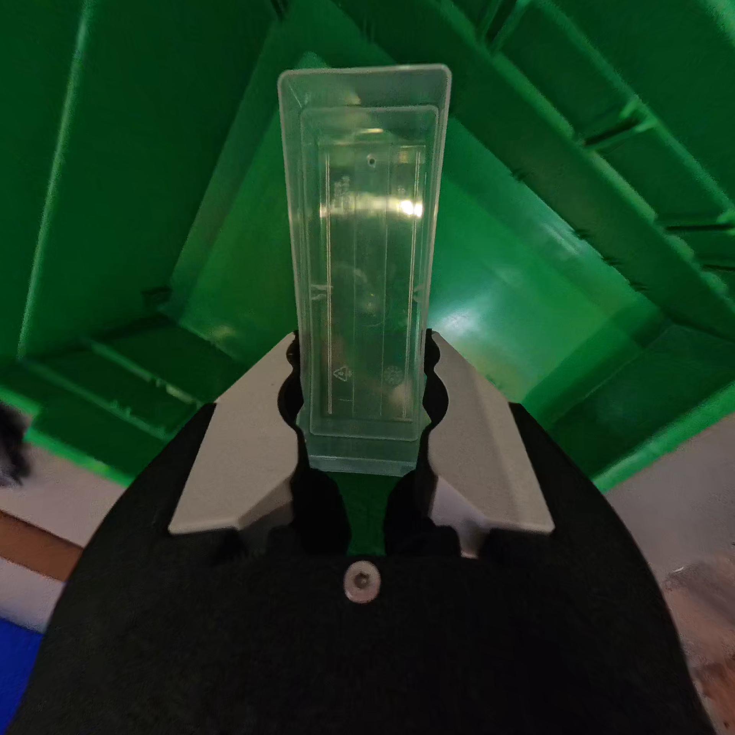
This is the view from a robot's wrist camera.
### Using depth, how far is the point at 179,441 from the open green bin seen at 517,318?
18.3 centimeters

### depth from camera for the open green bin seen at 517,318
18.7 centimeters

### The point at 93,313 or the point at 48,427, which one's closer?
The point at 48,427

### From the point at 93,313, how far is the point at 124,509?
13.5 centimeters

### The point at 542,332 — depth?
19.0 centimeters

### Estimate the camera's range to the point at 179,441.
7.9 centimeters

### From the camera, how far is the point at 124,509?
6.4 centimeters

### How far back from the lens is the point at 229,471?
7.2 centimeters

